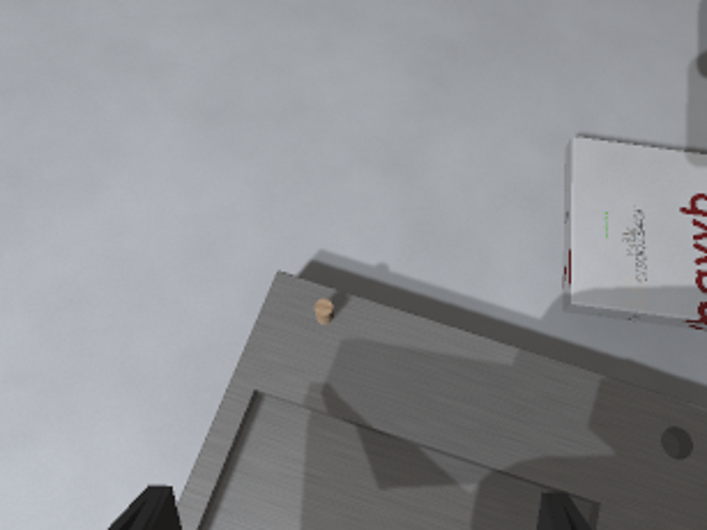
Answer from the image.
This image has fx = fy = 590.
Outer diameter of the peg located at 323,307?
0.5 centimeters

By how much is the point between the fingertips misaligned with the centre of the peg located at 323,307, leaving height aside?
5.8 centimeters

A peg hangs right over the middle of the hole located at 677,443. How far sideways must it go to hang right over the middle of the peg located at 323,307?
11.2 centimeters

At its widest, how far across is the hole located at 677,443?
1.0 centimeters

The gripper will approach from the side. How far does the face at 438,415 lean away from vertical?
90°

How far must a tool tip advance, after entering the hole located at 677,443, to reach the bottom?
0.8 centimeters

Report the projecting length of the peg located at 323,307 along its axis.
0.8 centimeters

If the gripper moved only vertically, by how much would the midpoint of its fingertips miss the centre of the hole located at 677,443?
9.7 centimeters

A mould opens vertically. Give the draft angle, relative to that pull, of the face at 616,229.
90°

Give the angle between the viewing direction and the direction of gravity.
24°

